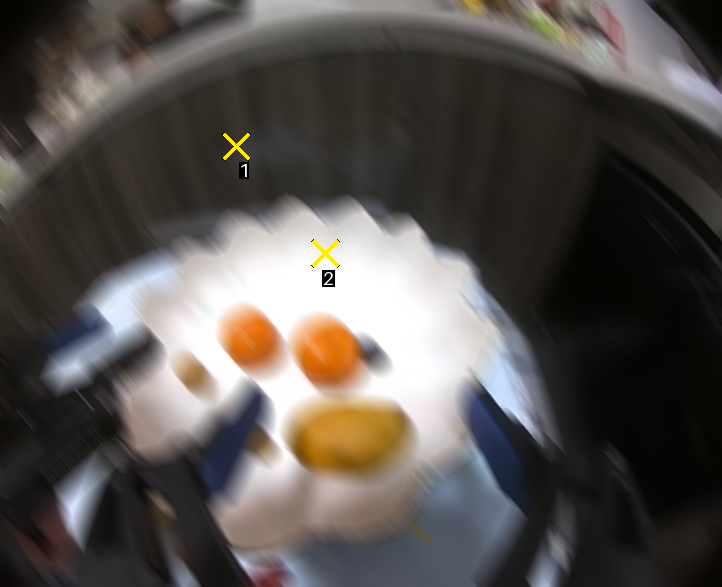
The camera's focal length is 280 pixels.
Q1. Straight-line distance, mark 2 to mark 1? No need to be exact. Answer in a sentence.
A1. Going straight from mark 2 to mark 1 covers 335mm.

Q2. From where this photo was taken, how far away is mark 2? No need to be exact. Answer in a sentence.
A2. The distance between the lens and mark 2 is 271mm.

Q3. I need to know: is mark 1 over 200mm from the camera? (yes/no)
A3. yes

